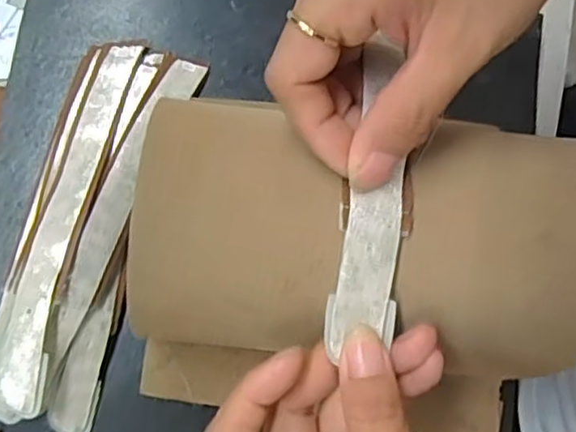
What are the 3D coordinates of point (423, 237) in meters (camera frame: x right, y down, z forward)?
(0.047, 0.007, 0.230)

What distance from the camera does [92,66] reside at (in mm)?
353

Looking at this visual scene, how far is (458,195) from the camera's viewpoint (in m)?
0.232

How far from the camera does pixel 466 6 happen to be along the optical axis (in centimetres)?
19.4

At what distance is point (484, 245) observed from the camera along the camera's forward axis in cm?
23.3

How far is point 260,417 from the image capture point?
22.3cm

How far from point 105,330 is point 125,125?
0.362 feet

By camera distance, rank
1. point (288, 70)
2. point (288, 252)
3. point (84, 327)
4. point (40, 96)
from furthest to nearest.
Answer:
1. point (40, 96)
2. point (84, 327)
3. point (288, 252)
4. point (288, 70)

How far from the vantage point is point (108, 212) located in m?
0.329

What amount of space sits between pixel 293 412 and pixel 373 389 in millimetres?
34

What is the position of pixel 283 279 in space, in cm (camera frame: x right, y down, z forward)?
(-0.2, 2.3, 23.2)

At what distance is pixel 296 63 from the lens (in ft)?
0.661

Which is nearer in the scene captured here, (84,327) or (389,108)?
(389,108)

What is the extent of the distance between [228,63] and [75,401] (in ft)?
0.665

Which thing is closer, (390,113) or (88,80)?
(390,113)

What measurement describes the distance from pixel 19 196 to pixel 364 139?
0.719 feet

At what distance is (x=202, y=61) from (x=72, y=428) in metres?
0.212

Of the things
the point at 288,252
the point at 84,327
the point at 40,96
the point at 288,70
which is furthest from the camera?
the point at 40,96

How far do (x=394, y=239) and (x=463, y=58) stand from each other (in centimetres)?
6.4

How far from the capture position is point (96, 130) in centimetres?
33.8

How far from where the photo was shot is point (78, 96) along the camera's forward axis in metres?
0.349

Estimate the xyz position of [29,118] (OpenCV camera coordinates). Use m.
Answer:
(-0.148, -0.056, 0.351)

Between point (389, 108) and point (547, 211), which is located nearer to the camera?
point (389, 108)
